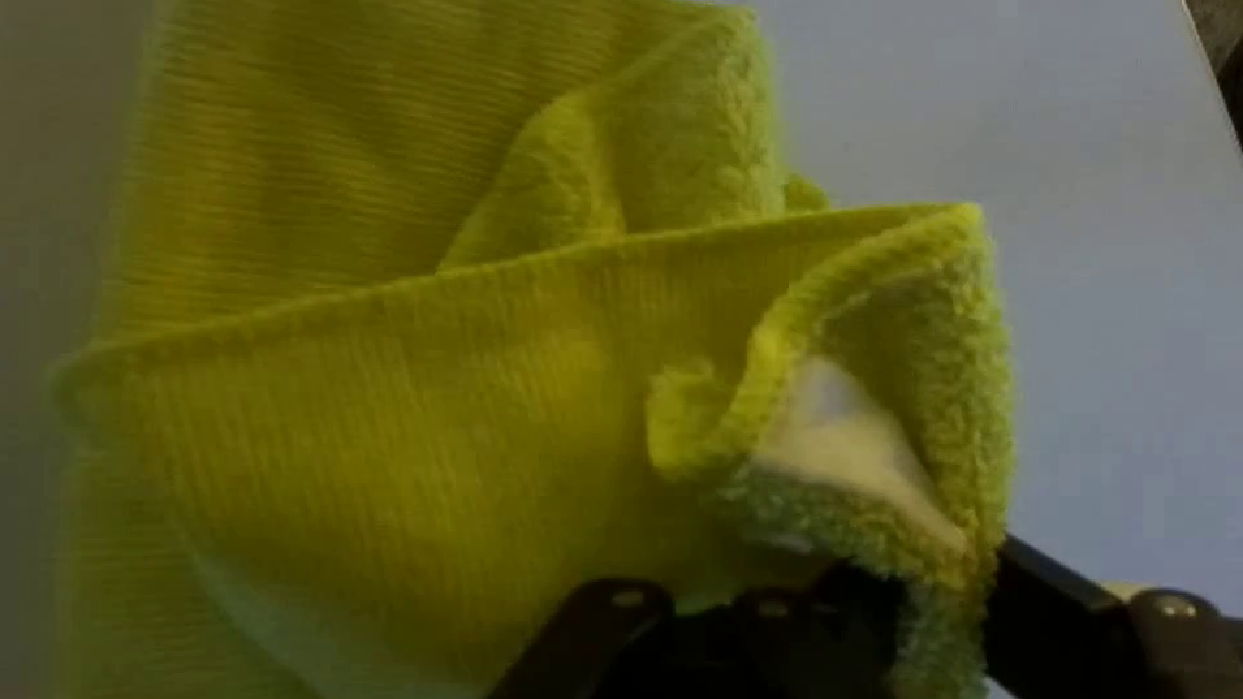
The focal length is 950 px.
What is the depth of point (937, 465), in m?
0.142
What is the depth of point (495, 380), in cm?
13.9
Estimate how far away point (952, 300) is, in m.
0.138
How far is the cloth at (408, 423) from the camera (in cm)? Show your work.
Real size ≈ 13.3 cm
Edge pixels: (68, 423), (1011, 423)
Size in the image = 1011 − 68 = 943 px
Distance = focal length × real size / size in the image = 950 × 13.3 / 943 = 13.4 cm
